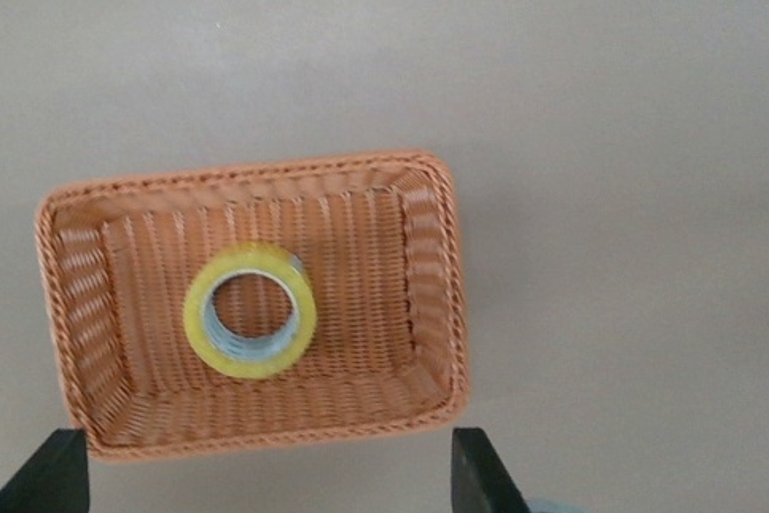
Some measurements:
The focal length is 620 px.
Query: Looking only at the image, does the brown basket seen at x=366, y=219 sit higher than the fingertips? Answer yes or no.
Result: Yes.
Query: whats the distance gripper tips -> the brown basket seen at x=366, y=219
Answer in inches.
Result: 16.0 in.
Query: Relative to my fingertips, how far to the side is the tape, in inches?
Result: Should be 2.3 in left.
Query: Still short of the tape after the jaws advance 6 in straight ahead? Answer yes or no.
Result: yes
